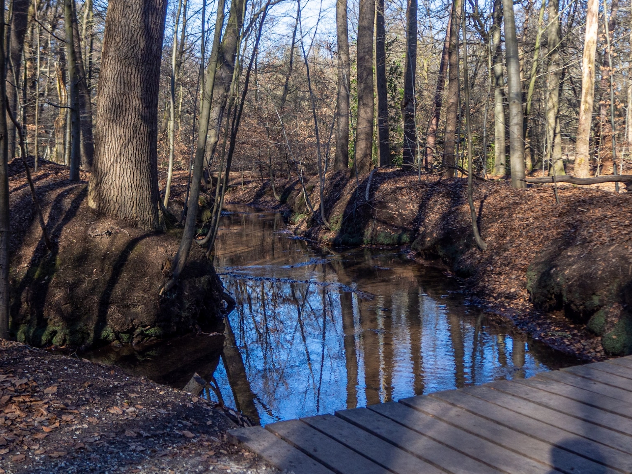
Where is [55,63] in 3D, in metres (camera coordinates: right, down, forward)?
(-9.81, -6.54, 21.79)

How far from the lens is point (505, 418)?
3771 mm

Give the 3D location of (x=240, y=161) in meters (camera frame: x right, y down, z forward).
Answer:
(-4.74, -4.73, 36.74)

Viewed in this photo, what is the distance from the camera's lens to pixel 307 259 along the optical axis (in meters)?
17.0

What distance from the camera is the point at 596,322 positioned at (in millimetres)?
9095

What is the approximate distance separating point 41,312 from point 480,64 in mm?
19476

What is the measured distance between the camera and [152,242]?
413 inches

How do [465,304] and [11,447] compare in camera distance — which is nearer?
[11,447]

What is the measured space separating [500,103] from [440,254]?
24.1ft

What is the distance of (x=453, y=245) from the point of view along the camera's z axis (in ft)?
52.0

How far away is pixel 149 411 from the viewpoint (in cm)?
486

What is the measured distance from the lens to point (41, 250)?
10188 millimetres

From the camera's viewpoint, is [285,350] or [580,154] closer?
[285,350]

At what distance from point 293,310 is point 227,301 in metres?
1.39

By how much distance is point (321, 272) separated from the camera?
49.9ft

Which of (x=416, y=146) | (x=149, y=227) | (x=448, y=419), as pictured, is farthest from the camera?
(x=416, y=146)

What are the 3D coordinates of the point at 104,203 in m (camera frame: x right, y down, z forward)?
(-3.82, -0.61, 10.47)

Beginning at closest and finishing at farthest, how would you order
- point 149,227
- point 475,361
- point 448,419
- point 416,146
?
point 448,419 < point 475,361 < point 149,227 < point 416,146

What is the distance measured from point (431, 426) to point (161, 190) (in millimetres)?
25028

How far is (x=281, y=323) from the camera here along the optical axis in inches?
435

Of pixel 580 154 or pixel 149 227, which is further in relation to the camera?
pixel 580 154

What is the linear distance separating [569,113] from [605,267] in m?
23.3

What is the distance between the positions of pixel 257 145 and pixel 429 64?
12.0m
